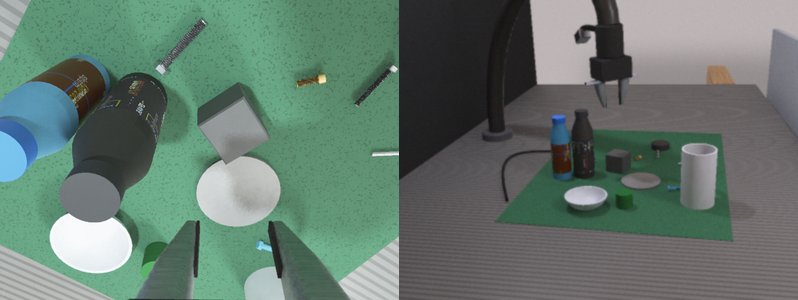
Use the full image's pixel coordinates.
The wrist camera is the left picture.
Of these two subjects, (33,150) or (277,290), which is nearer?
(33,150)

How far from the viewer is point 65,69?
0.787 ft

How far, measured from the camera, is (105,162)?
0.558ft

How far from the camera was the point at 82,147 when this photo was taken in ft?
0.60

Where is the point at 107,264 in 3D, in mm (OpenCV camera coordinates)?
(-103, 127, 370)

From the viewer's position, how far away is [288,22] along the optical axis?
0.27 m

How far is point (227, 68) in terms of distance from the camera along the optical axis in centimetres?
29.0

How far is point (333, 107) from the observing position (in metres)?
0.31

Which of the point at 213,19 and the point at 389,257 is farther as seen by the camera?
the point at 389,257

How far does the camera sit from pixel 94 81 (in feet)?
0.85

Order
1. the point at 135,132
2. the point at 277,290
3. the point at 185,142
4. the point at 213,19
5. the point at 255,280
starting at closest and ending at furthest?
the point at 135,132 < the point at 213,19 < the point at 185,142 < the point at 277,290 < the point at 255,280

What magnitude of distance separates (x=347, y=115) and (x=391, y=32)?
0.251 feet

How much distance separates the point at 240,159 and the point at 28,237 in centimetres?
25.4

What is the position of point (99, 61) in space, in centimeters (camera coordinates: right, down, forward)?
(-8.6, -7.7, 28.8)

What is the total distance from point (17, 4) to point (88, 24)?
5.8 cm

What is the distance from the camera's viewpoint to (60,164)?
334 mm

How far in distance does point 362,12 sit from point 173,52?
0.515 ft
